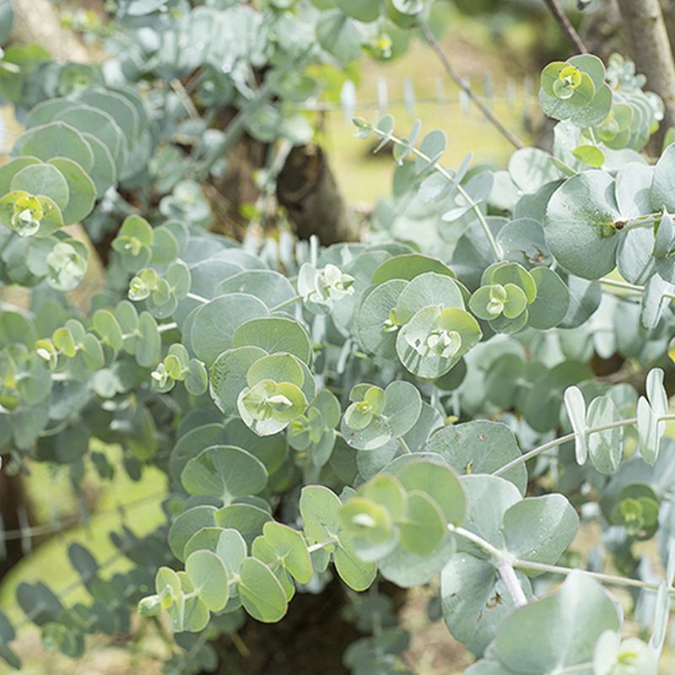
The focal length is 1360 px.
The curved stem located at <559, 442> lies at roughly 31 inches from the camera.
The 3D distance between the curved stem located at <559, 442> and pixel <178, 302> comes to 13 inches.
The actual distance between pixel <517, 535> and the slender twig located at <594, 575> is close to 2 inches.
